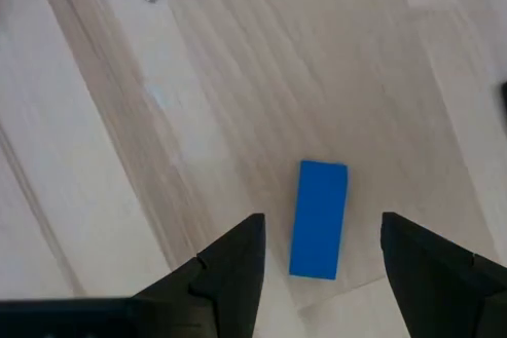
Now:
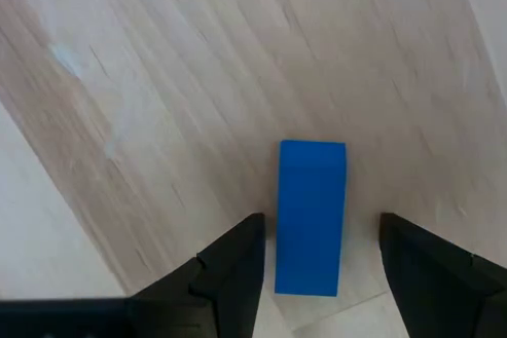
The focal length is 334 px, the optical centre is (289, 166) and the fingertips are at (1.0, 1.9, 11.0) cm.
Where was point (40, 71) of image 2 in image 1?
[134, 101]
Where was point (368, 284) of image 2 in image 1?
[360, 271]
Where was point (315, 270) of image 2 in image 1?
[319, 257]
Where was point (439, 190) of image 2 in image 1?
[412, 201]
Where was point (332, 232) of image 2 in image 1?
[335, 224]
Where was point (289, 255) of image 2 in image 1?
[302, 241]
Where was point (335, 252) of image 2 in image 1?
[336, 243]
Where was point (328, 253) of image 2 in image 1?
[331, 240]
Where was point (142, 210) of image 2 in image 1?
[192, 205]
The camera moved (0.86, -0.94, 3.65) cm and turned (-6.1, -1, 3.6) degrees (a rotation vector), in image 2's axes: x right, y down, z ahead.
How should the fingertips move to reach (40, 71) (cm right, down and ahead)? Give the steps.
Match in image 1: (134, 101)
Lens distortion: small
Corrected for the turn = (134, 101) rotated by (6.1, 1, -3.6) degrees = (132, 74)
Parallax in x = 132 - 40 = 92 px
Pixels from centre = 132 - 289 = -157 px
Depth = (focal length × move right - pixels from centre × move ahead) / parallax = (334 × 0.86 - (-157) × 3.65) / 92 = (287.24 - (-573.05)) / 92 = 860.29 / 92 = 9.4 cm
Right of the camera = (x - centre x) × depth / focal length = (40 - 289) × 9.4 / 334 = -7.0 cm
Down from the camera = (y - centre y) × depth / focal length = (71 - 166) × 9.4 / 334 = -2.7 cm
From the fingertips = (right, down, depth) - fingertips = (-7.0, -2.7, 9.4) - (1.0, 1.9, 11.0) = (-8.0, -4.6, -1.6) cm
If I closed now, would that point be between the fingertips? no
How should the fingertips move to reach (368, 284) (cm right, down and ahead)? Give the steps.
Match in image 1: (360, 271)
Lens distortion: small
Corrected for the turn = (360, 271) rotated by (6.1, 1, -3.6) degrees = (369, 229)
Parallax in y = 229 - 284 = -55 px
Pixels from centre = 229 - 166 = 63 px
Depth = (focal length × move down - pixels from centre × move ahead) / parallax = (334 × (-0.94) - 63 × 3.65) / (-55) = (-313.96 - 229.95) / (-55) = -543.91 / (-55) = 9.9 cm
Right of the camera = (x - centre x) × depth / focal length = (368 - 289) × 9.9 / 334 = 2.3 cm
Down from the camera = (y - centre y) × depth / focal length = (284 - 166) × 9.9 / 334 = 3.5 cm
From the fingertips = (right, down, depth) - fingertips = (2.3, 3.5, 9.9) - (1.0, 1.9, 11.0) = (1.3, 1.6, -1.1) cm
If I closed now, would that point be between the fingertips? maybe
